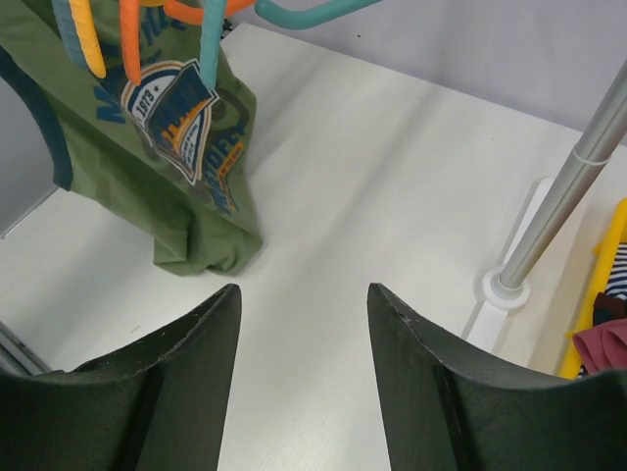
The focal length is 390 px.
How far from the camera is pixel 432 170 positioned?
1.904 ft

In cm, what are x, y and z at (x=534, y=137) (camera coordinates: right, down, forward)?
(34.3, -15.6, 59.1)

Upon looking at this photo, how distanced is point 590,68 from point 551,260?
27.6 cm

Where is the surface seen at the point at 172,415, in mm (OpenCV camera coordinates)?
(-27, 34, 73)

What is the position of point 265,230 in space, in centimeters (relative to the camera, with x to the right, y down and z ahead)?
(-7.0, -1.3, 55.9)

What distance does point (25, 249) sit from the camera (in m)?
0.587

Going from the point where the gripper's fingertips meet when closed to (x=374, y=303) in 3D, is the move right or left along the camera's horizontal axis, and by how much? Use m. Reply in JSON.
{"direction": "right", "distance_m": 0.025}

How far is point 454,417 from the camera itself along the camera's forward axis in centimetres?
6.2

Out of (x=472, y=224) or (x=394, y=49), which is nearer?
(x=472, y=224)

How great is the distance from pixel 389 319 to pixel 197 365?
0.174 feet

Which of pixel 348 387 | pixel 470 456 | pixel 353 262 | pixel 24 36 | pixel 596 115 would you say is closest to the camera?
pixel 470 456

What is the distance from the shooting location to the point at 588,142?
0.831ft

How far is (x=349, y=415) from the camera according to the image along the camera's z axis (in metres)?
0.428

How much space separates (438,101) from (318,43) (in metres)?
0.278

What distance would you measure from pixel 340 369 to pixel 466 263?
8.44 inches

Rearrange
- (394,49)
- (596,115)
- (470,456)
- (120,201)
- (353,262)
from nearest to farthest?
(470,456)
(596,115)
(120,201)
(353,262)
(394,49)

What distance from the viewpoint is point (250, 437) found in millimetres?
427

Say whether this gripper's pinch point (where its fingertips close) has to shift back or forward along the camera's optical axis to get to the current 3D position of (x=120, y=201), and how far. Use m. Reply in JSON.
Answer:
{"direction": "forward", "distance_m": 0.242}

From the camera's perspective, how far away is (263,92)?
70.6 cm

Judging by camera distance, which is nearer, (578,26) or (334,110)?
(578,26)

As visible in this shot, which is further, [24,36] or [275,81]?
[275,81]

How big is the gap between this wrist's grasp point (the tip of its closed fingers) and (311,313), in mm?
350

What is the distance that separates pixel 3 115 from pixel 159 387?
0.737m

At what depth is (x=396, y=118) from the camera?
25.19 inches

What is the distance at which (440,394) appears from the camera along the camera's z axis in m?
0.068

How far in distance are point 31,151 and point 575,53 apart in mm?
866

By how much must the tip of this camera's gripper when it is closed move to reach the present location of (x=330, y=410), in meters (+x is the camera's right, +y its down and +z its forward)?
(0.023, 0.174, 0.283)
